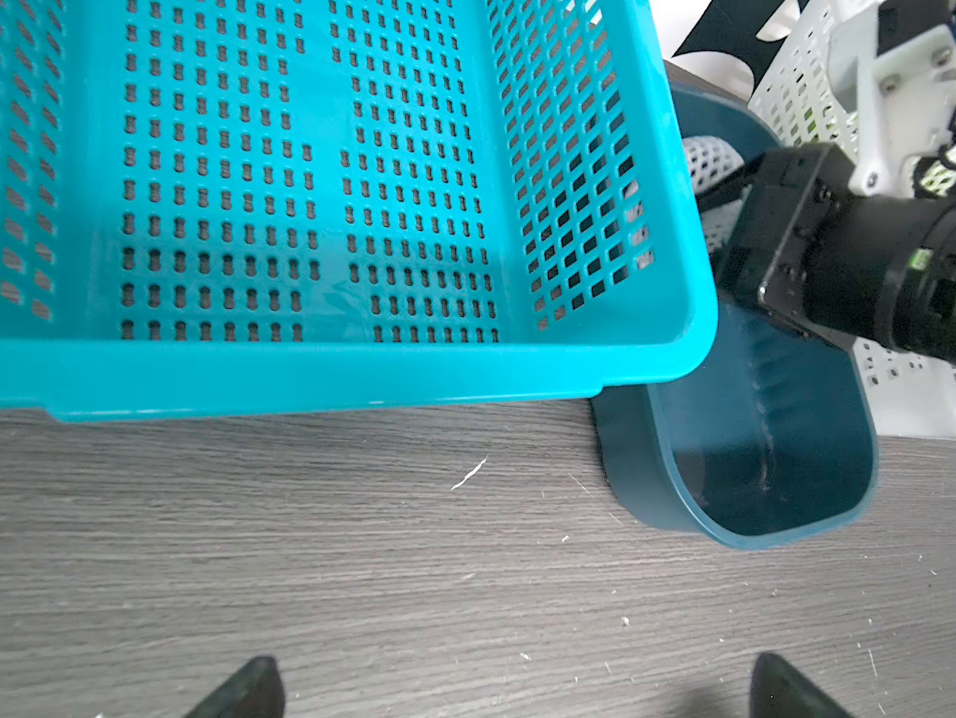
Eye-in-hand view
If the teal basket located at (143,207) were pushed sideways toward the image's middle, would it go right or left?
Right.

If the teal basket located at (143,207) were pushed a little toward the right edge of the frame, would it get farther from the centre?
No.

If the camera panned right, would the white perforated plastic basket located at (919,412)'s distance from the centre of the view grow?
No.

